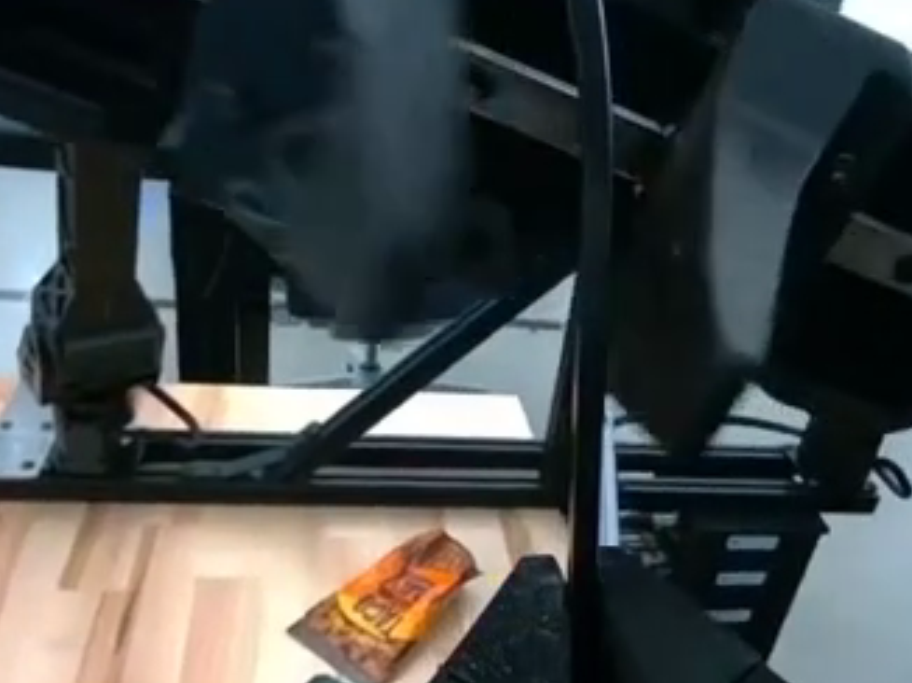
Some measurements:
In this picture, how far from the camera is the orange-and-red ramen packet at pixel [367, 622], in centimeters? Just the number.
58.1
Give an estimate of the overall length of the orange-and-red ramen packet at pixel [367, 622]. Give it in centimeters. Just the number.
11.8
